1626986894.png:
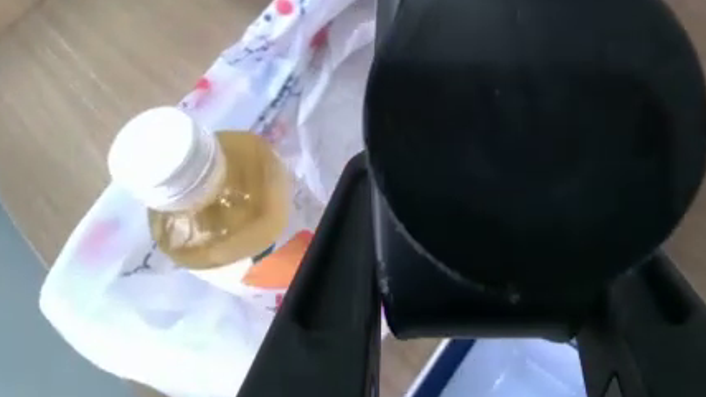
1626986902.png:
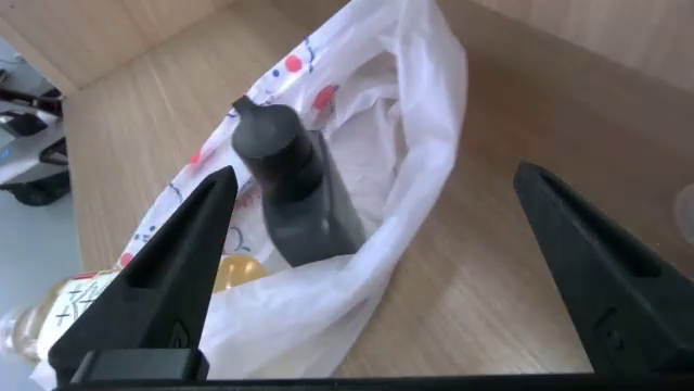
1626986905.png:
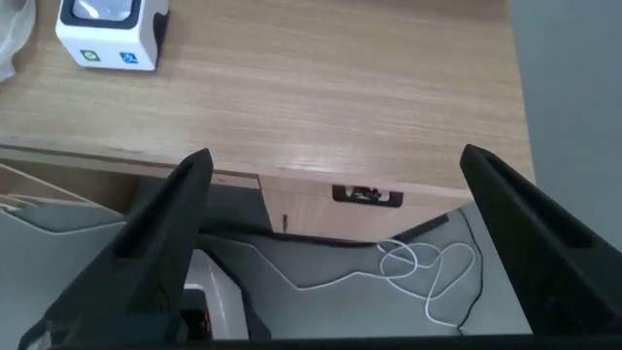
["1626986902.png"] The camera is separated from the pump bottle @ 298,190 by 17.5 cm.
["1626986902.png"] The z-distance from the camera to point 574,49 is 31.0 cm.
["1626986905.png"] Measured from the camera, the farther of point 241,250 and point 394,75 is point 241,250.
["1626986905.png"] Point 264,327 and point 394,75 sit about 86.1 cm from each other.
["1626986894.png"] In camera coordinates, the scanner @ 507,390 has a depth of 24.6 cm.
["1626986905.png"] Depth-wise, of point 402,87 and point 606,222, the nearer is point 402,87.
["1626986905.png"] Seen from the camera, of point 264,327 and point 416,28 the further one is point 264,327.
